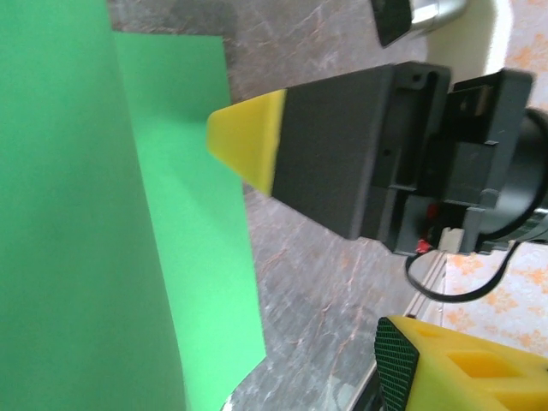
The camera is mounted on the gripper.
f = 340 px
How much farther forward along the approach axis is the bright green paper at [174, 74] than the fingertips? A rough figure will do. Answer in a sentence.
=> Moving straight along its axis, the tool tip reaches the level of the bright green paper at [174, 74] after 8 cm.
Tell me whether the green sheet at [94, 312] sits left of the fingers.
=> yes
Am I supposed to move up or down in my camera frame to point at the bright green paper at [174, 74]? Answer in a sentence.
=> To be aimed dead at the bright green paper at [174, 74], I should move in my camera view up.
Does aligning the hand with the bright green paper at [174, 74] involve moving right?
=> no
